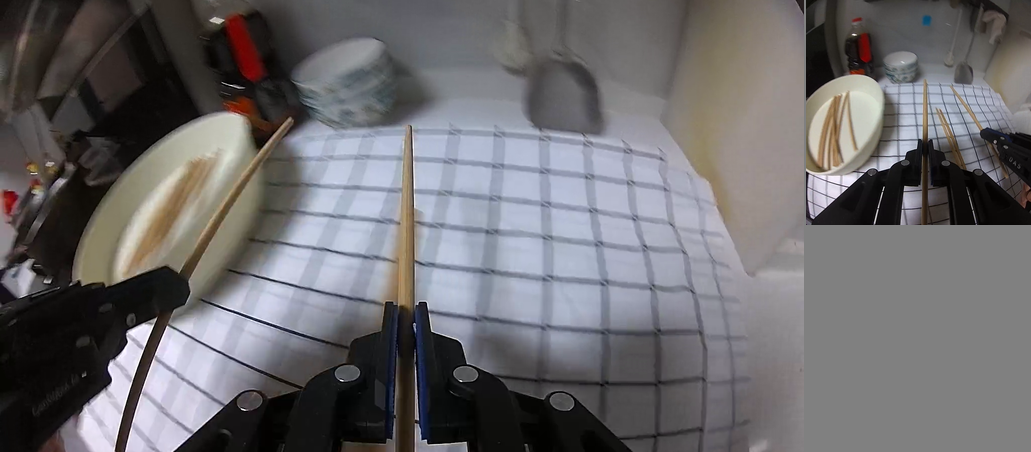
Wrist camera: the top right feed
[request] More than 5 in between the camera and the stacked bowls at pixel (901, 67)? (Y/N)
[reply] Y.
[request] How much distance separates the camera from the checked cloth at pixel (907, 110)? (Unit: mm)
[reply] 296 mm.
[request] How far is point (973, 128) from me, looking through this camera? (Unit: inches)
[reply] 10.9 in.
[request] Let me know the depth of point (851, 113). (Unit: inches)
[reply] 9.7 in.
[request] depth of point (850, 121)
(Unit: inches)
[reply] 8.9 in.
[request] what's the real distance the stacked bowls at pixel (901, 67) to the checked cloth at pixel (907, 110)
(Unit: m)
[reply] 0.133 m.
